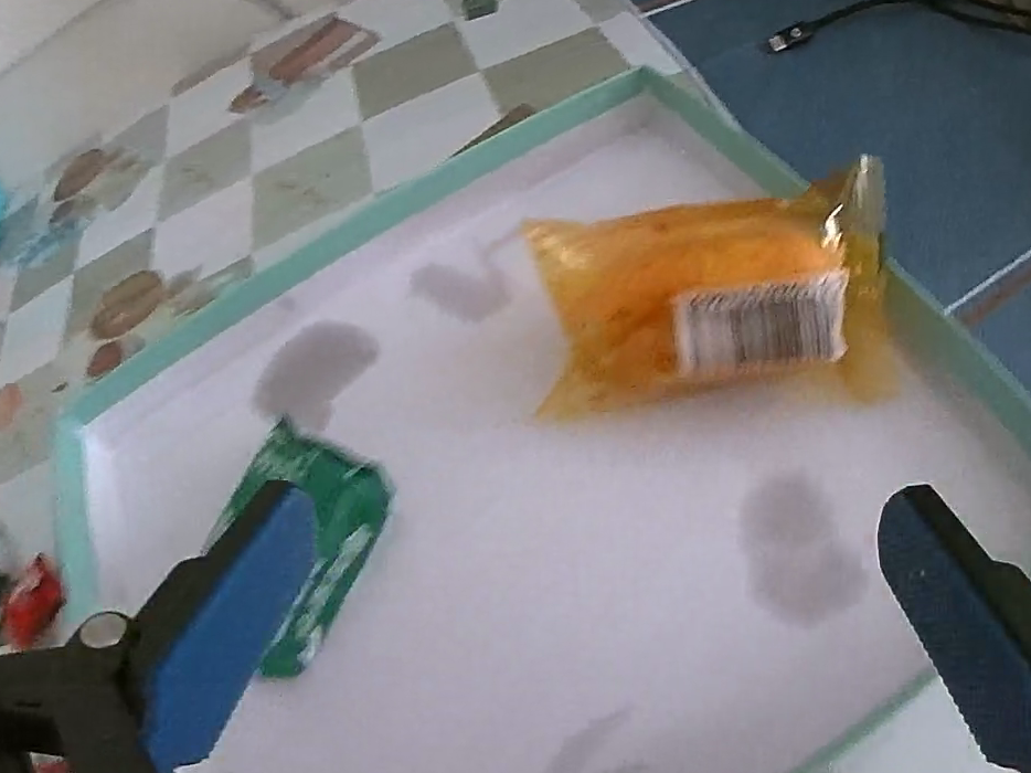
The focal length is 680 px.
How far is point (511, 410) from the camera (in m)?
0.222
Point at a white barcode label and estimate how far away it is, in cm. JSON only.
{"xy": [778, 324], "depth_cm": 18.1}
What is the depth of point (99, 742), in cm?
4.3
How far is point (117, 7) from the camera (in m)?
0.354
